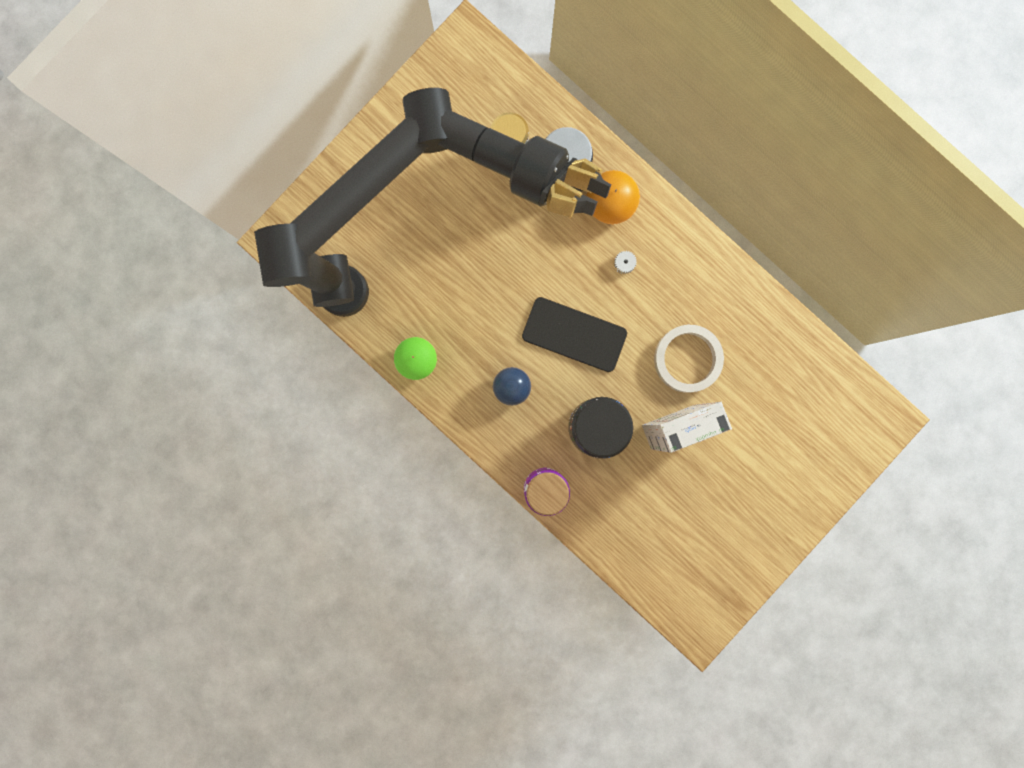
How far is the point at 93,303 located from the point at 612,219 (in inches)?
53.24

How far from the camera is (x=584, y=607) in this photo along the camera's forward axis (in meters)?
2.220

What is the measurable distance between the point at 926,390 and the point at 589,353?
1.116 meters

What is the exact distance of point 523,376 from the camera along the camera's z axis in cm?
144.3

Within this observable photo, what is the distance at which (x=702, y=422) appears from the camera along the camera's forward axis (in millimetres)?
1299

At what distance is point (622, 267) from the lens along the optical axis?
1.476 meters

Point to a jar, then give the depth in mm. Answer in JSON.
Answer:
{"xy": [601, 427], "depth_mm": 1385}

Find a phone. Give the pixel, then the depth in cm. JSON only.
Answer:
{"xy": [574, 334], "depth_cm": 148.4}

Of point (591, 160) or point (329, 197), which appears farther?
point (591, 160)

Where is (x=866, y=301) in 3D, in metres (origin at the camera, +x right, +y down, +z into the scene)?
(0.718, -0.167, 2.019)

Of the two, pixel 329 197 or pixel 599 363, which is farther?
pixel 599 363

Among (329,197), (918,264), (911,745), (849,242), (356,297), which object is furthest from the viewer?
(911,745)

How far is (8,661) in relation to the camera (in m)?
2.214

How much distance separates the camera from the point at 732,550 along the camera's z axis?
1.479 m

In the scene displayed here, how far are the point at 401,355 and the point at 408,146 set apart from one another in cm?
35.7

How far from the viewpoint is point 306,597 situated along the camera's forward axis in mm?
2220

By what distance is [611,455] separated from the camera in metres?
1.401

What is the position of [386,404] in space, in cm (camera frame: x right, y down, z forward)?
(-28.2, 4.6, 223.9)

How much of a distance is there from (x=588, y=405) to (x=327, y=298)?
1.267 feet
